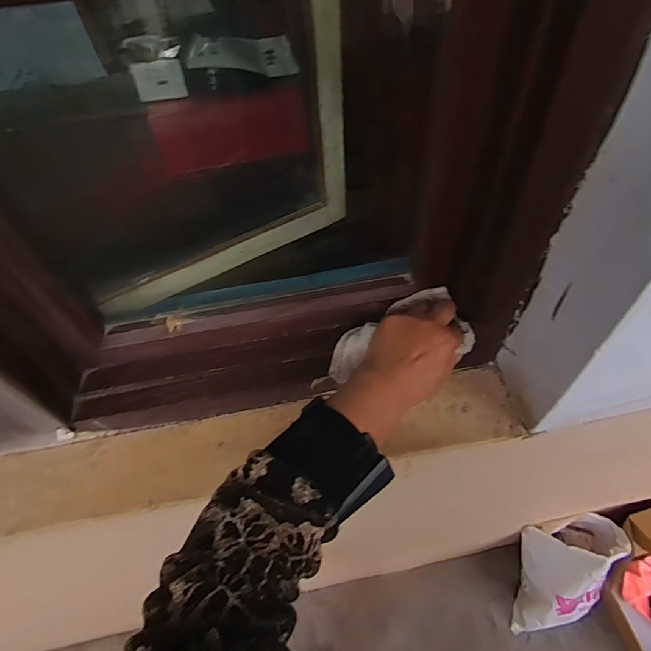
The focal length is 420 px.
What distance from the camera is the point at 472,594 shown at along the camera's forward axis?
1.128m

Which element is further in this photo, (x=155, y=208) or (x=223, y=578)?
(x=155, y=208)

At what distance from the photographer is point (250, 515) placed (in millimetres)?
291

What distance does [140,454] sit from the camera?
48.8 centimetres

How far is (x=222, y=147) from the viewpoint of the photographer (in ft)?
3.148

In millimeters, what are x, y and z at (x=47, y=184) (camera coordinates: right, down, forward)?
(-512, -262, 790)

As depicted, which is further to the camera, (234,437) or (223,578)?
(234,437)

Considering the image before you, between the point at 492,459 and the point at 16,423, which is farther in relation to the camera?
the point at 492,459

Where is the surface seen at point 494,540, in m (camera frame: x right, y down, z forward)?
(0.453, 0.573, 1.129)

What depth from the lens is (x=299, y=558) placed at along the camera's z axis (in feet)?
0.954

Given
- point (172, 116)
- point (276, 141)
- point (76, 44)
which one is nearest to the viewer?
point (172, 116)

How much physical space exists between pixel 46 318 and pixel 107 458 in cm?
17.1

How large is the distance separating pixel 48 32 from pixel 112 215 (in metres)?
1.710

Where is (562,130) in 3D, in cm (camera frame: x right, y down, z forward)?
(17.4, -14.4, 29.7)

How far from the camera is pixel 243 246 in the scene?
585 mm

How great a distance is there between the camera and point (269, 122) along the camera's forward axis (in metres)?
0.974

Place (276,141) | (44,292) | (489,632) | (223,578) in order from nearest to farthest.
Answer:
1. (223,578)
2. (44,292)
3. (276,141)
4. (489,632)

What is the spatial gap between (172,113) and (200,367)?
674 mm

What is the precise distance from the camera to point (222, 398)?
500mm

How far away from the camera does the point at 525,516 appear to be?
1112 mm

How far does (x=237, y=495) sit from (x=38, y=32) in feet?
8.063

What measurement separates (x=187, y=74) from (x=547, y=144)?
0.828 metres

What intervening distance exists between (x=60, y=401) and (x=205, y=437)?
0.513 feet
